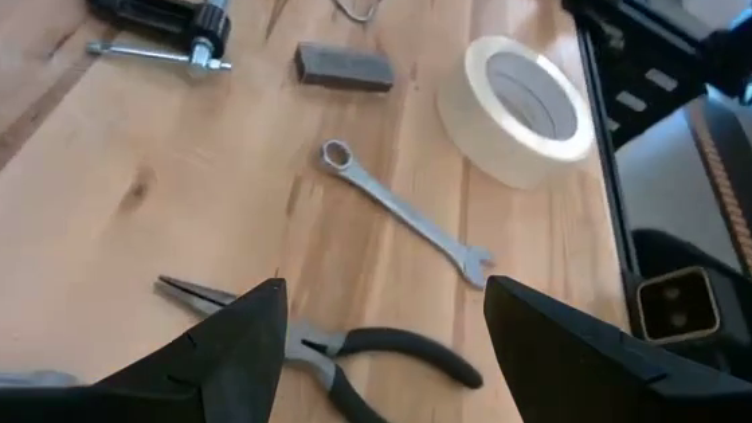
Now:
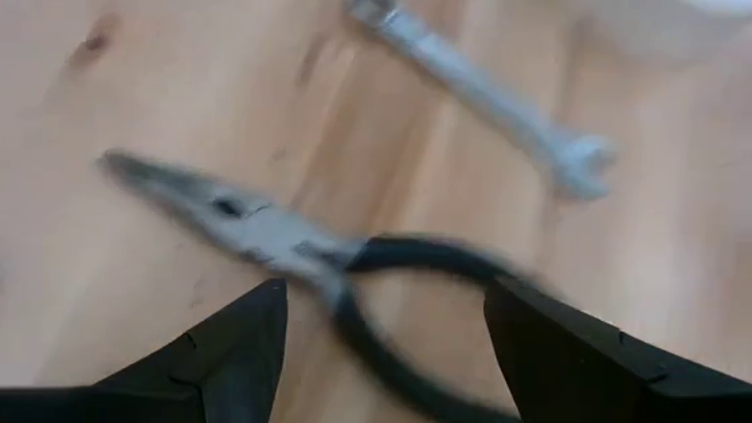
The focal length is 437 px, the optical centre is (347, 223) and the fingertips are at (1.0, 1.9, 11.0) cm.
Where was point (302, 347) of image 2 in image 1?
[306, 414]
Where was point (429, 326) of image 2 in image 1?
[388, 392]
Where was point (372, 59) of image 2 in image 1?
[336, 194]
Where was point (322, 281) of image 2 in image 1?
[319, 364]
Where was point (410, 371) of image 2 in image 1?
out of view
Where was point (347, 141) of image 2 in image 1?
[323, 258]
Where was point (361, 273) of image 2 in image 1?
[342, 357]
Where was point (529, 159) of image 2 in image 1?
[444, 263]
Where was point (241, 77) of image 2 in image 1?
[245, 212]
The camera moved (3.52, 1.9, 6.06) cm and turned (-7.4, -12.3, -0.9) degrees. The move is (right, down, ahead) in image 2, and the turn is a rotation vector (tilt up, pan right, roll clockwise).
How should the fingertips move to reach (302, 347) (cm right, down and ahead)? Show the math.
Same point in image 1: (306, 414)
Lens distortion: small
Corrected for the turn = (306, 414) rotated by (7.4, 12.3, 0.9) degrees = (398, 350)
Disparity in x = 398 - 302 = 96 px
Pixels from centre = 398 - 347 = 51 px
Depth = (focal length × move right - pixels from centre × move ahead) / disparity = (437 × 3.52 - 51 × 6.06) / 96 = (1538.24 - 309.06) / 96 = 1229.18 / 96 = 12.8 cm
Right of the camera = (x - centre x) × depth / focal length = (302 - 347) × 12.8 / 437 = -1.3 cm
Down from the camera = (y - centre y) × depth / focal length = (347 - 223) × 12.8 / 437 = 3.6 cm
Offset = (right, down, depth) - fingertips = (-1.3, 3.6, 12.8) - (1.0, 1.9, 11.0) = (-2.3, 1.7, 1.8) cm
Is that point where the fingertips would close? no
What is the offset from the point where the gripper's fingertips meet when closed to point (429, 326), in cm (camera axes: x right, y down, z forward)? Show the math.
Same point in image 1: (388, 392)
Lens distortion: small
Corrected for the turn = (388, 392) rotated by (7.4, 12.3, 0.9) degrees = (480, 337)
Disparity in x = 480 - 429 = 51 px
Pixels from centre = 480 - 347 = 133 px
Depth = (focal length × move right - pixels from centre × move ahead) / disparity = (437 × 3.52 - 133 × 6.06) / 51 = (1538.24 - 805.98) / 51 = 732.26 / 51 = 14.4 cm
Right of the camera = (x - centre x) × depth / focal length = (429 - 347) × 14.4 / 437 = 2.7 cm
Down from the camera = (y - centre y) × depth / focal length = (326 - 223) × 14.4 / 437 = 3.4 cm
Offset = (right, down, depth) - fingertips = (2.7, 3.4, 14.4) - (1.0, 1.9, 11.0) = (1.7, 1.5, 3.4) cm
Is that point where the fingertips would close? no
